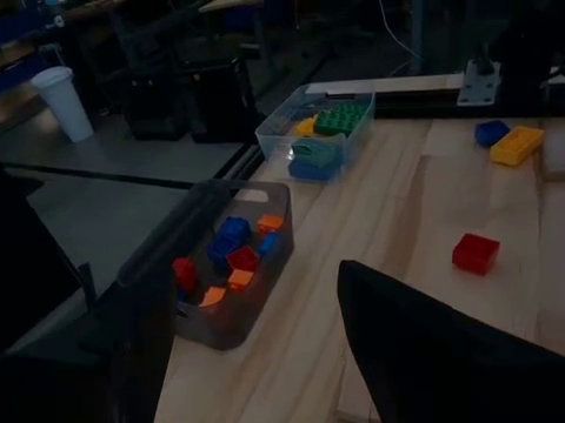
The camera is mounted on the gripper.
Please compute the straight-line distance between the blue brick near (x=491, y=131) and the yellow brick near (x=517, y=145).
~4.6 cm
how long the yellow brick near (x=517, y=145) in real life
~7.0 cm
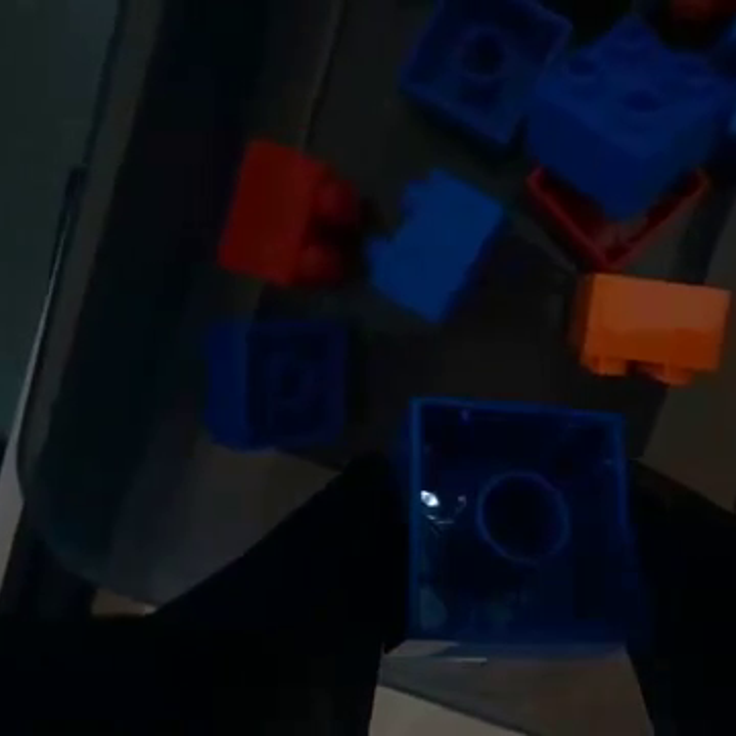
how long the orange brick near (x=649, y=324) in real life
~3.4 cm
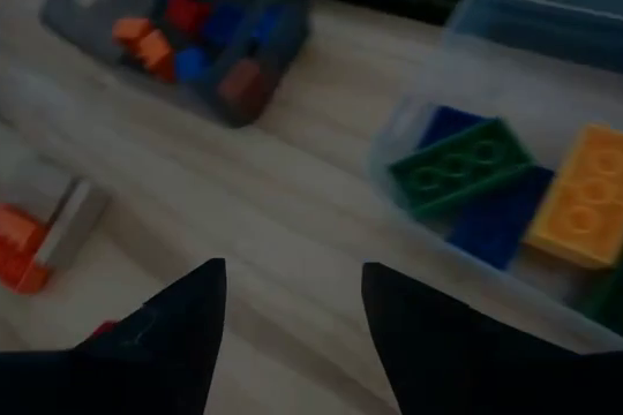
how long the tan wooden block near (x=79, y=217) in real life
~7.6 cm
